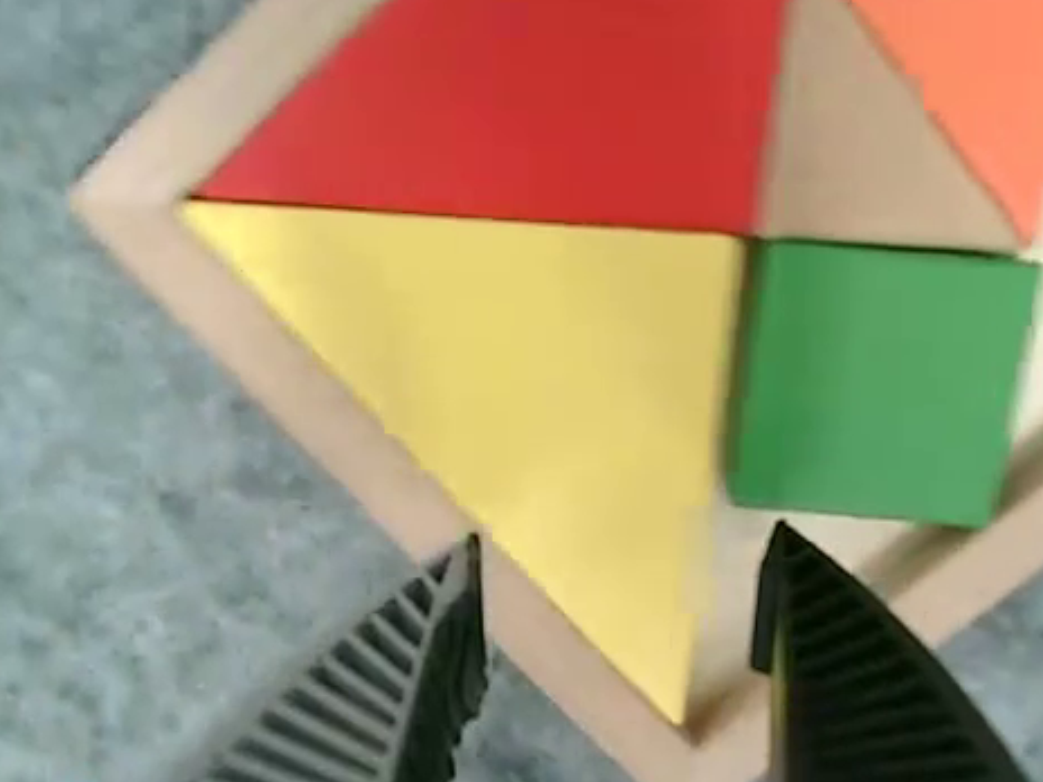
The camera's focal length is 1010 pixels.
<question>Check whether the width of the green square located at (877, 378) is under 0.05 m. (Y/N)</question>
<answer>Y.</answer>
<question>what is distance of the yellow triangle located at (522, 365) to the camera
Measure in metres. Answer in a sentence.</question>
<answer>Measured from the camera, the yellow triangle located at (522, 365) is 0.133 m away.</answer>
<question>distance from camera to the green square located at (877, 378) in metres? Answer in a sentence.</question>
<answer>Seen from the camera, the green square located at (877, 378) lies at a depth of 0.133 m.</answer>
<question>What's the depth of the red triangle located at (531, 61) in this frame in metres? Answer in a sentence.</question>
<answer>The scene depth at the red triangle located at (531, 61) is 0.123 m.</answer>
